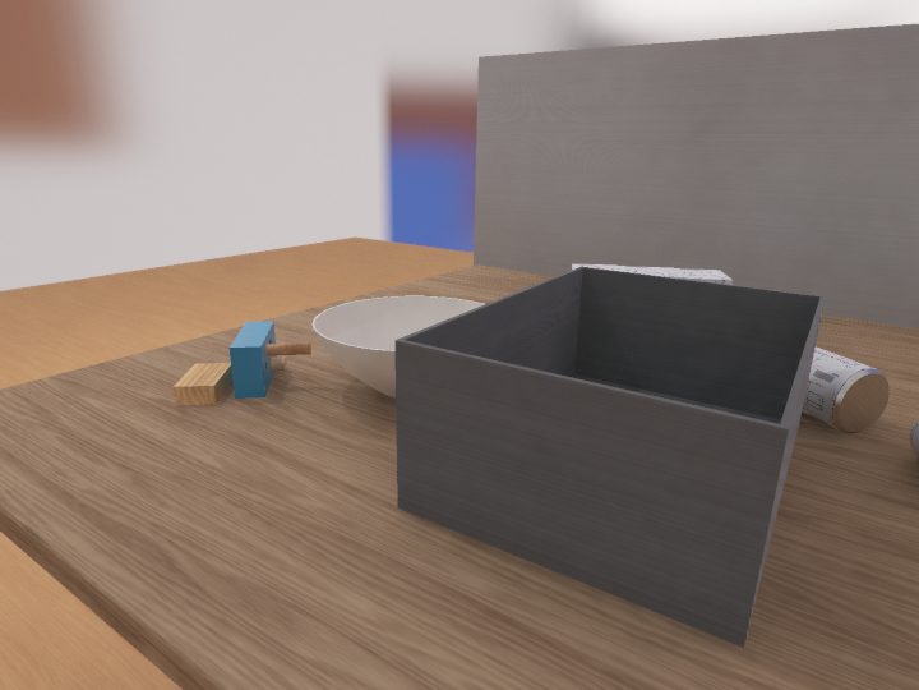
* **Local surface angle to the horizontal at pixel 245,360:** 90 deg
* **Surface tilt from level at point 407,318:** 54 deg
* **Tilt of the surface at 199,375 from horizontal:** 0 deg
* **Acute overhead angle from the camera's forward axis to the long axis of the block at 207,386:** 5 deg
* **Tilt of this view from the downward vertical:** 72 deg
